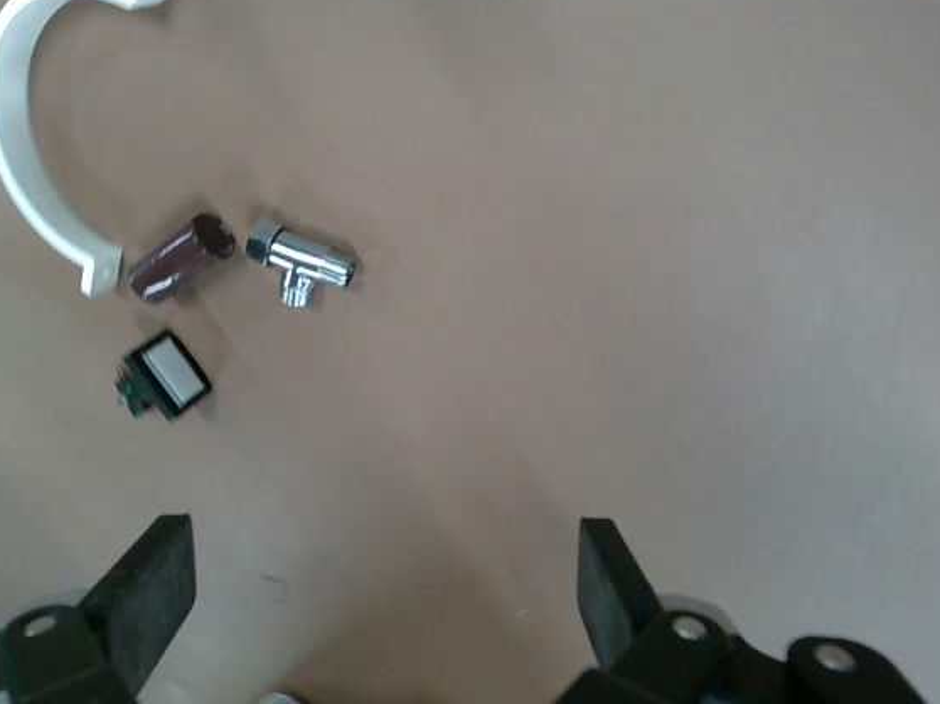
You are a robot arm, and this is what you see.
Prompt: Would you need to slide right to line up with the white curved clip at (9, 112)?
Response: Nope.

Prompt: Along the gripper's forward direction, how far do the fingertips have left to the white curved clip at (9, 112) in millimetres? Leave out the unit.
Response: 229

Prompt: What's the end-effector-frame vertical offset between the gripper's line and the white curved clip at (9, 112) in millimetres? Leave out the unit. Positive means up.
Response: 157

